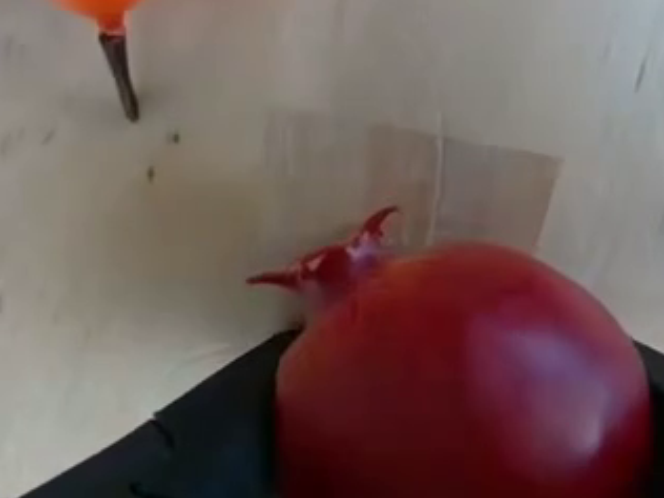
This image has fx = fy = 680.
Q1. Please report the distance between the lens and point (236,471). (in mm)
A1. 74 millimetres

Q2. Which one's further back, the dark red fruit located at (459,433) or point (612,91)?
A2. point (612,91)

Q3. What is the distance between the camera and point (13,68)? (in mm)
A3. 93 millimetres

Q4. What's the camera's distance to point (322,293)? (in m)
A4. 0.093 metres

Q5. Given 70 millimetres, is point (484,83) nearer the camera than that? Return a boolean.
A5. false

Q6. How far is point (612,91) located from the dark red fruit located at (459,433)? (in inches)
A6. 2.2 inches

